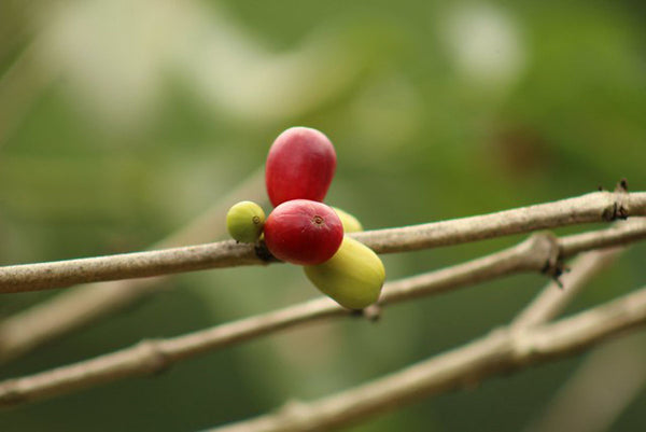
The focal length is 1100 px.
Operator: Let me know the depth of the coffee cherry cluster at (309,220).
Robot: About 183 mm from the camera.
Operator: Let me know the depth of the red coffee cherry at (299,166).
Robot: About 198 mm from the camera.
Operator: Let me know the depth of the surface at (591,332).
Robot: About 279 mm from the camera.
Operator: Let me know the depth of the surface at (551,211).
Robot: About 187 mm from the camera.
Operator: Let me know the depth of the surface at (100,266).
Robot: About 175 mm from the camera.
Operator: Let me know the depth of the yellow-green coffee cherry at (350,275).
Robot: About 190 mm from the camera.
